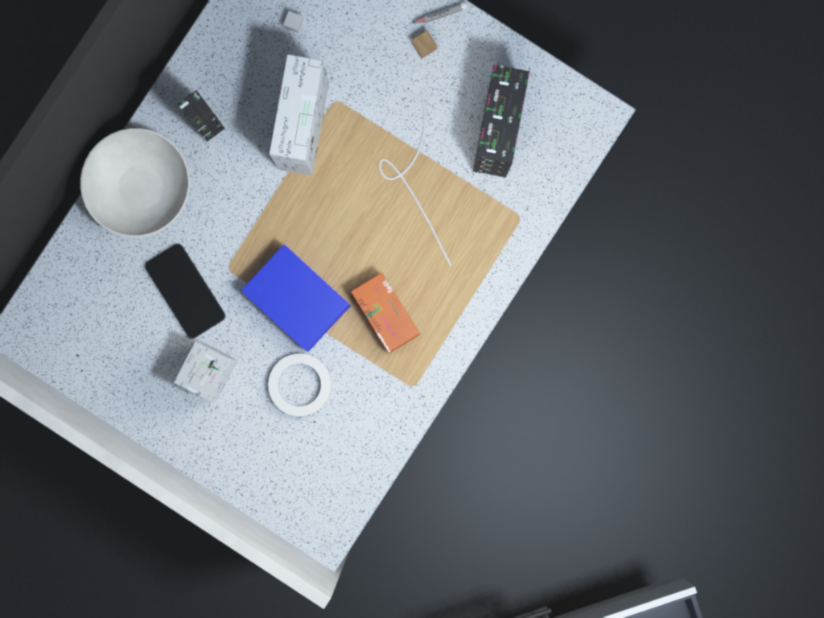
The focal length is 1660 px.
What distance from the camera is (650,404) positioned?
3.594 metres

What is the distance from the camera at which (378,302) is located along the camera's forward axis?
9.413 feet

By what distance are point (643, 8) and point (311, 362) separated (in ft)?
4.080

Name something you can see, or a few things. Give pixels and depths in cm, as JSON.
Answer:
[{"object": "box", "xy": [299, 115], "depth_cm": 275.0}]

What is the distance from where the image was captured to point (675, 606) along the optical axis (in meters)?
2.976

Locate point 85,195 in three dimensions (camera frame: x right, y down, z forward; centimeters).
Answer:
(-56.8, -19.8, 289.5)

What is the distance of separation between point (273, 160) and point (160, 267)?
297 millimetres

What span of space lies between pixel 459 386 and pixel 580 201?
481 mm

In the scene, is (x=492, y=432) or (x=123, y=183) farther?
(x=492, y=432)

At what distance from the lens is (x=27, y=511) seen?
11.759ft

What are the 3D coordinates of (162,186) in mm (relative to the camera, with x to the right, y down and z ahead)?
(-442, -218, 2949)

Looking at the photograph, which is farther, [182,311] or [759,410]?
[759,410]

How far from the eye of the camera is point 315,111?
9.153 feet

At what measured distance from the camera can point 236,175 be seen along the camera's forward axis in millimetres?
2954

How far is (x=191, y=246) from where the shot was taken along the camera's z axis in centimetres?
294.8

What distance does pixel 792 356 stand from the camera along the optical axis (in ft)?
11.806

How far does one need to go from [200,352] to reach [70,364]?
0.278 metres

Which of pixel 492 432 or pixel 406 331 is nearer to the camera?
pixel 406 331
